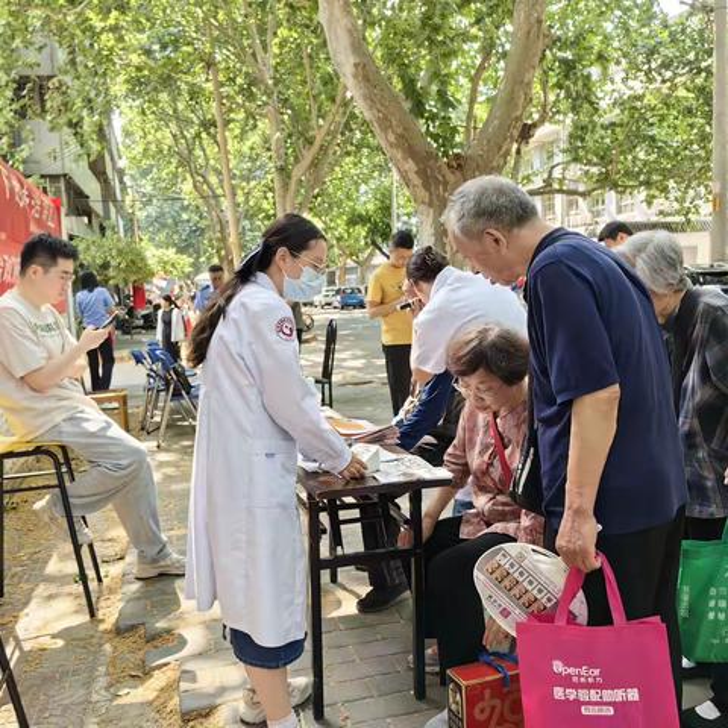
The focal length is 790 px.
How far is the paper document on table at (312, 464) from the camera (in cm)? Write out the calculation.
Endpoints: (298, 458), (323, 470)
Physical size ≈ 11.0 cm
Size in the image = √((323 - 298)² + (470 - 458)²) = 28 px
Depth = focal length · physical size / size in the image = 790 · 11.0 / 28 = 310.4 cm
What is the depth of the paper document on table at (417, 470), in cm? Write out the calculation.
Endpoints: (374, 475), (450, 473)
Physical size ≈ 29.3 cm
Size in the image = √((450 - 374)² + (475 - 473)²) = 76 px
Depth = focal length · physical size / size in the image = 790 · 29.3 / 76 = 304.6 cm
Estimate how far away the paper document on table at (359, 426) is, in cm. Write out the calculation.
Endpoints: (325, 418), (396, 436)
Physical size ≈ 33.5 cm
Size in the image = √((396 - 325)² + (436 - 418)²) = 73 px
Depth = focal length · physical size / size in the image = 790 · 33.5 / 73 = 362.5 cm
